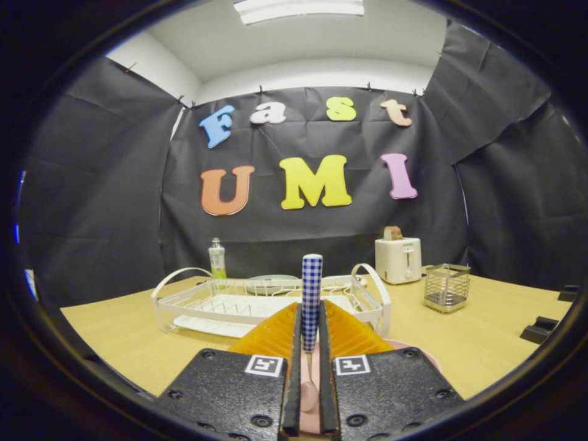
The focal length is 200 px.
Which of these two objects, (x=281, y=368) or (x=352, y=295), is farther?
(x=352, y=295)

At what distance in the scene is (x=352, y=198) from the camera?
93.5 cm

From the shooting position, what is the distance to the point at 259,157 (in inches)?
39.69

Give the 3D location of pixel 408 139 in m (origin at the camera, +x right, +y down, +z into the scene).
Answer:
(0.672, -0.566, 0.941)

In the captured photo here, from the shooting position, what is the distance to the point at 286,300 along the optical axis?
471 mm

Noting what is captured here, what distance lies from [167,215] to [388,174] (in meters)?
1.249

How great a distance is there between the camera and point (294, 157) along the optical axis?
39.03 inches

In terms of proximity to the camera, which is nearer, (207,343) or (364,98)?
(207,343)

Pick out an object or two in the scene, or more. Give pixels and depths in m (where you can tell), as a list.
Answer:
- spoon (311, 294): 0.124 m
- plate (427, 355)

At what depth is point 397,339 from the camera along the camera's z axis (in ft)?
0.739

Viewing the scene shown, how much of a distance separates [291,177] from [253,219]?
30.3 centimetres

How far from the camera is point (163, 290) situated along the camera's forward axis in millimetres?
568

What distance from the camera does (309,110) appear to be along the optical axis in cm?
103.2

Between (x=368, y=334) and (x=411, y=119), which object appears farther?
(x=411, y=119)

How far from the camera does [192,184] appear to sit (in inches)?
39.73

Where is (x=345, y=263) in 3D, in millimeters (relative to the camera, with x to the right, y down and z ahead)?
(237, 228, 882)

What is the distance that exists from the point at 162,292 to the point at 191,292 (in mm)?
291

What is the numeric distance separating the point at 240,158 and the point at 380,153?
0.773 m
